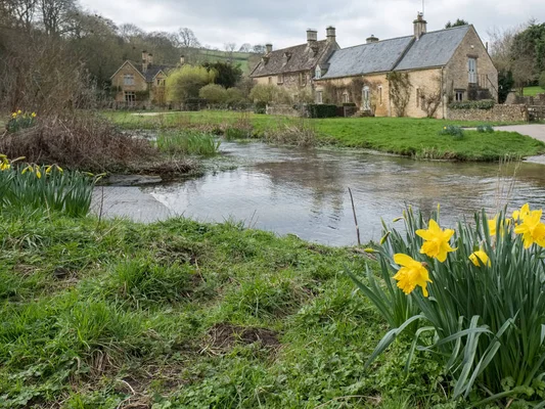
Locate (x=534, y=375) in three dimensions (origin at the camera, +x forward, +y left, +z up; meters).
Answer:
(2.28, -1.17, -0.77)

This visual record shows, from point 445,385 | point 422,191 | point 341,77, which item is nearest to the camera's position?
point 445,385

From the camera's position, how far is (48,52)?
13.4 meters

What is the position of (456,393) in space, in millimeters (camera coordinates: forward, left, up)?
(2076, -752, -770)

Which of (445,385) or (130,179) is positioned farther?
(130,179)

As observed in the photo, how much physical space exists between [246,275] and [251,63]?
67332mm

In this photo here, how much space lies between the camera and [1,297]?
3.35 meters

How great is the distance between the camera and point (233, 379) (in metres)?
2.52

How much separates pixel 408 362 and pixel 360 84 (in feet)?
140

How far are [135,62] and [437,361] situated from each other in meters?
65.5

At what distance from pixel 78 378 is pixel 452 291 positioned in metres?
1.88

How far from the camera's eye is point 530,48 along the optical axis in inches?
2265

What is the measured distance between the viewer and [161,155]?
13.7 m

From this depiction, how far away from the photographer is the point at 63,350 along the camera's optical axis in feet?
8.89

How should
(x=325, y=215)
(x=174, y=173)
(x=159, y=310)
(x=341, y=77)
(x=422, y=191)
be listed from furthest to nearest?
1. (x=341, y=77)
2. (x=174, y=173)
3. (x=422, y=191)
4. (x=325, y=215)
5. (x=159, y=310)

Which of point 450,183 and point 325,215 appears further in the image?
point 450,183

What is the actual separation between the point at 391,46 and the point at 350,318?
42231mm

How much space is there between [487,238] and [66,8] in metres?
46.2

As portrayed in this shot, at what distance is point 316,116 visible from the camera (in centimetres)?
3712

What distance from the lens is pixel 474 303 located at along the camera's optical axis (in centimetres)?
231

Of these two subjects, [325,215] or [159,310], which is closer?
[159,310]

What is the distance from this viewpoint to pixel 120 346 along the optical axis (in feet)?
9.29

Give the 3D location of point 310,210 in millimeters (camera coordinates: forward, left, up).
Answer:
(8795, -654, -97)
